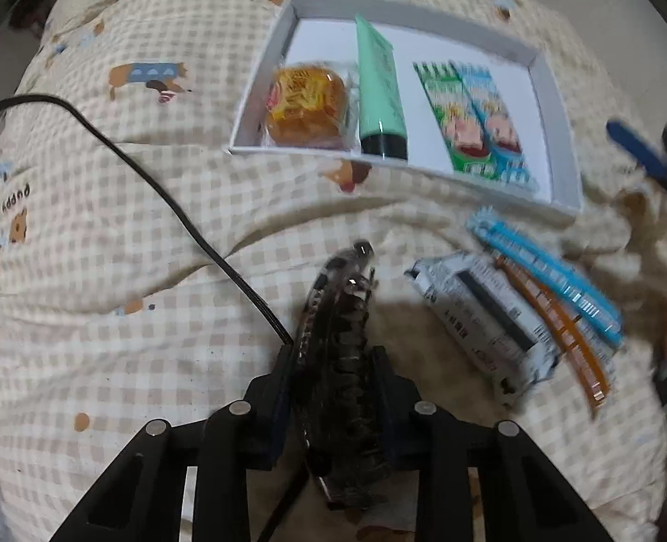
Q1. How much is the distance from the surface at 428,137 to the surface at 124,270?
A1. About 23.1cm.

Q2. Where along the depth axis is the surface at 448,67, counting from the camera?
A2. About 19.4cm.

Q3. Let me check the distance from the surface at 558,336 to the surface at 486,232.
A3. About 7.9cm.

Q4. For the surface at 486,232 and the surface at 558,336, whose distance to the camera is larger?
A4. The surface at 486,232.

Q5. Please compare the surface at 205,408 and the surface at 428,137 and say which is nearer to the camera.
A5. The surface at 205,408.

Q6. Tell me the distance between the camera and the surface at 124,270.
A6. About 14.0cm.

